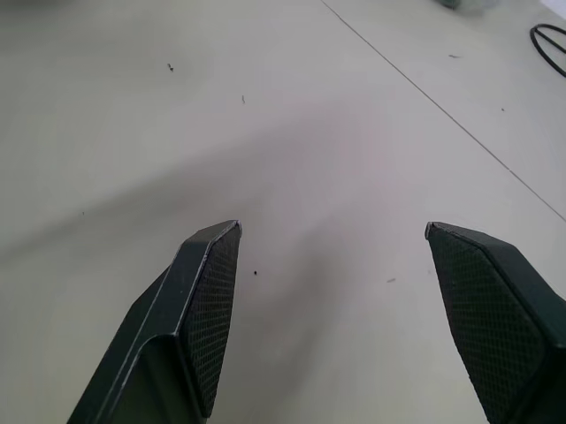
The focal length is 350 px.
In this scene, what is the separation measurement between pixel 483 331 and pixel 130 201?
15.7 centimetres

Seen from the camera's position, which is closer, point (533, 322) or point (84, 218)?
point (533, 322)

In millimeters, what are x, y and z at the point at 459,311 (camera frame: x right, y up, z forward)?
(43, -24, 82)

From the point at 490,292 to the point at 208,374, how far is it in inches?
2.31

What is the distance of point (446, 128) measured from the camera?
311 millimetres

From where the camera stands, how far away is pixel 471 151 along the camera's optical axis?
0.306m

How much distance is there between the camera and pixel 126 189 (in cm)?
17.6

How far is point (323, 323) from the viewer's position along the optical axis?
6.32 inches

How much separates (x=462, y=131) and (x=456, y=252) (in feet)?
0.918

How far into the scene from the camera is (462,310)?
0.080 m

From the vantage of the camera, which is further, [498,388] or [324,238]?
[324,238]

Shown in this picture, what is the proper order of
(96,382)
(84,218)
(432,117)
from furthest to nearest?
(432,117) > (84,218) > (96,382)

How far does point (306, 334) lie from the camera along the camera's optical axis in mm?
154

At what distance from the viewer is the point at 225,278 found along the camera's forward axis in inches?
3.29

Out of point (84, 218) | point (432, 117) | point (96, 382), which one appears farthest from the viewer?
point (432, 117)

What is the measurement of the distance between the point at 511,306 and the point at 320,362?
9.9 cm

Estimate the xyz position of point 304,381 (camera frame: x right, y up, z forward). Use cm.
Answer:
(1.0, -6.7, 13.7)

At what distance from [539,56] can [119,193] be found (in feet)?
1.927

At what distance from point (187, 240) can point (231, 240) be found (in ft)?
0.055

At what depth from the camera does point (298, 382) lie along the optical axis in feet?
0.444

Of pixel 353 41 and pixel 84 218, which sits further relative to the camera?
pixel 353 41

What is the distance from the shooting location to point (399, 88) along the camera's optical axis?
1.046ft

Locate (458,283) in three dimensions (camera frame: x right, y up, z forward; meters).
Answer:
(0.043, -0.017, 0.083)
